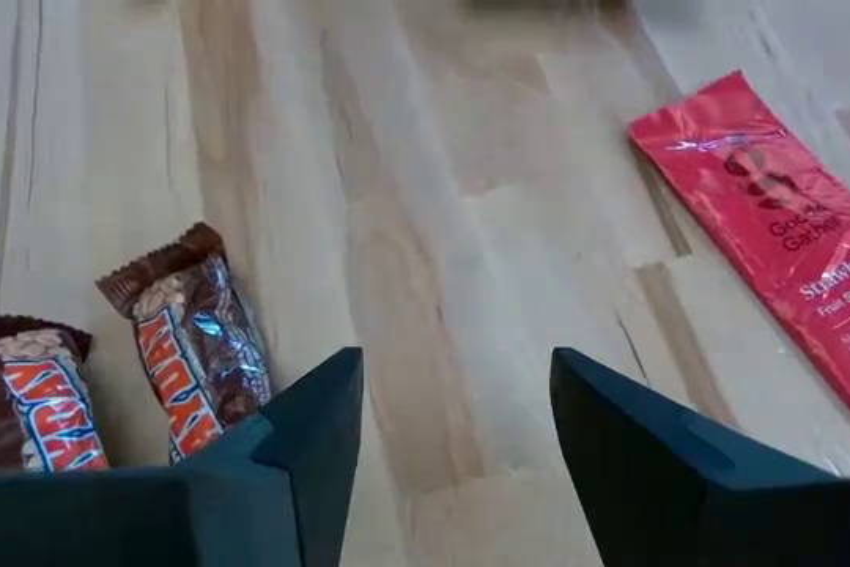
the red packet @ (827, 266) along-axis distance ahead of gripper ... 5.1cm.
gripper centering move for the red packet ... Right: 11.4cm, then up: 0.7cm.
